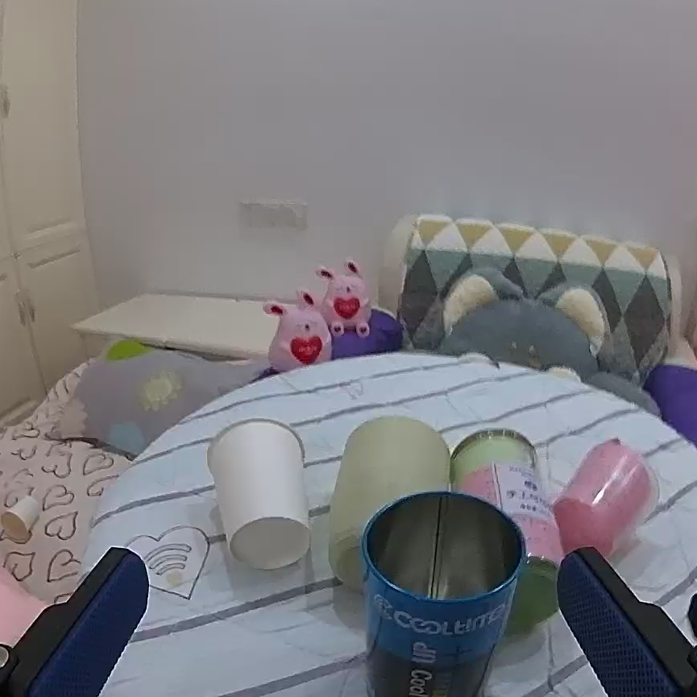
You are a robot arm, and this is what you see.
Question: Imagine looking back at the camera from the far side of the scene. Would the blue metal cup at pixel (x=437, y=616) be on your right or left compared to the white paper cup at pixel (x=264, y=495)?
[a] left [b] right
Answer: [a]

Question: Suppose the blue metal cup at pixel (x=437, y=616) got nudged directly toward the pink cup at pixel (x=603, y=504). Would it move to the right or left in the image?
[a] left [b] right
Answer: [b]

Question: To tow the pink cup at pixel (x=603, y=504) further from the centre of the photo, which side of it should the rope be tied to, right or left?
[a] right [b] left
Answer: [a]

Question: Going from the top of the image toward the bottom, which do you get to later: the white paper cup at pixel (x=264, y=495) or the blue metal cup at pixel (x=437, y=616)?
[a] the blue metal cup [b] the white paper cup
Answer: [a]

